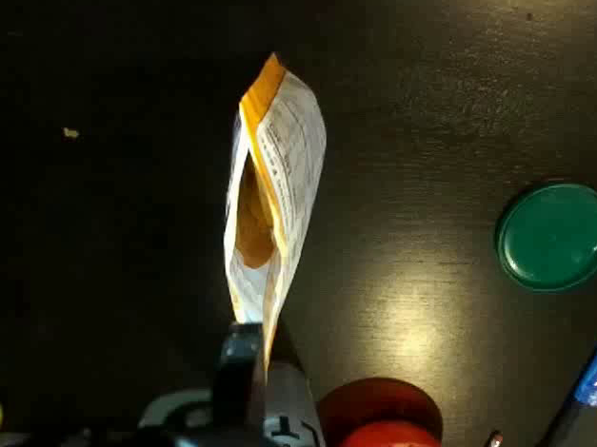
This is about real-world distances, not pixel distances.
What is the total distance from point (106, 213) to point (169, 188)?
4.9 centimetres

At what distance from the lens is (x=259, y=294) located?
0.321 metres

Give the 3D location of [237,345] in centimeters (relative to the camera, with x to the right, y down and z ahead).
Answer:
(-1.2, 2.5, 14.0)

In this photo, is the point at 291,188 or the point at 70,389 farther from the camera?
the point at 70,389

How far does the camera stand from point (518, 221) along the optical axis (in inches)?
20.13

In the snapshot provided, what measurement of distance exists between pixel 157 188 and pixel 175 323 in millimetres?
111

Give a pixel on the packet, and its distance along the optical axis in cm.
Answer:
(300, 146), 35.3 cm

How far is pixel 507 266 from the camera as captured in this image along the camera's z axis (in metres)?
0.526

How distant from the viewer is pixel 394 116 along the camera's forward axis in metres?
0.481

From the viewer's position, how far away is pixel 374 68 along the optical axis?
468 mm

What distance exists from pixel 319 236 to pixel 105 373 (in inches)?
8.05

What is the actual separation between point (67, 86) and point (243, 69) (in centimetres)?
11.4

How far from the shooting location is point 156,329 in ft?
1.769

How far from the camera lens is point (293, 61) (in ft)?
1.521

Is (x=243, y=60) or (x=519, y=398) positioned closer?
(x=243, y=60)

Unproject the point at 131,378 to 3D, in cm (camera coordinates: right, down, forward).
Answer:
(-13.3, 12.4, 55.7)

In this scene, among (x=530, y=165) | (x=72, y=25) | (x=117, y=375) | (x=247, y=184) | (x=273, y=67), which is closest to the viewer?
(x=247, y=184)

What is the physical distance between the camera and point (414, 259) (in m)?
0.524
